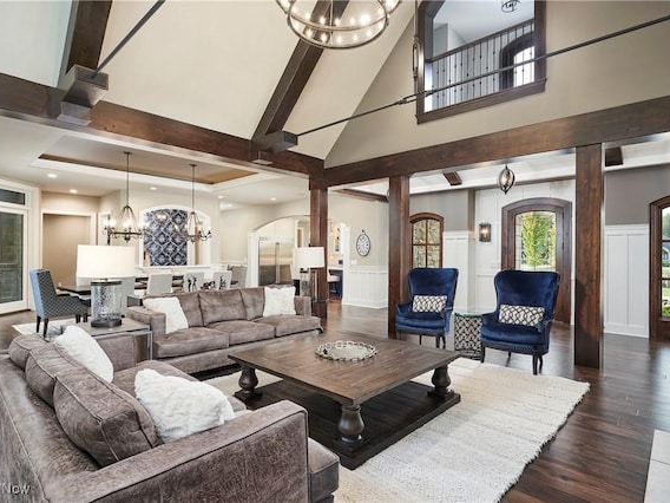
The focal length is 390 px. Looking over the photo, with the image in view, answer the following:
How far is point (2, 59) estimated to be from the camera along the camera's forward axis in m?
3.75

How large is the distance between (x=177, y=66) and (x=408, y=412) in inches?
175

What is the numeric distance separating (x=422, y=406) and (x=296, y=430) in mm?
1899

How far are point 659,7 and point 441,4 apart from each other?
2.82 m

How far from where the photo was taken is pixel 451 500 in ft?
6.81

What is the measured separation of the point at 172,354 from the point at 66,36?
320cm

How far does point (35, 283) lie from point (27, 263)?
3.87 metres

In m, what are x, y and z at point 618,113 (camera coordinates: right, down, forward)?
(3.06, -1.48, 4.14)

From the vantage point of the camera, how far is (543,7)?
4.70 m

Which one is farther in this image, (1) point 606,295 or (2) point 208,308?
(1) point 606,295

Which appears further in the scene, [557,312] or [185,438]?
[557,312]

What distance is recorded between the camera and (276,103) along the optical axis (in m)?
5.42

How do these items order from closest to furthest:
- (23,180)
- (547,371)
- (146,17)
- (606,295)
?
(146,17) < (547,371) < (606,295) < (23,180)

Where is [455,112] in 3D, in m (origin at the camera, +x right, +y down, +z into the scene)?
(1.70, -1.95, 5.44)

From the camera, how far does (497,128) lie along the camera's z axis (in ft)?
16.6

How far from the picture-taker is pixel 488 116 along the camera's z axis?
5145 millimetres

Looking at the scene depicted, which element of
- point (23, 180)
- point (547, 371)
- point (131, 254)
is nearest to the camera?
point (131, 254)

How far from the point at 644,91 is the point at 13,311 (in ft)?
37.5

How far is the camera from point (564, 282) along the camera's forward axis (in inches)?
287

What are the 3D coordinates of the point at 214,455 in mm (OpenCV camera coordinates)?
(-398, 670, 1291)

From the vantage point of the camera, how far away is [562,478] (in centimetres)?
229

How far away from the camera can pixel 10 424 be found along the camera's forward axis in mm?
1579

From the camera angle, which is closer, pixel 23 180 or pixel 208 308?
pixel 208 308
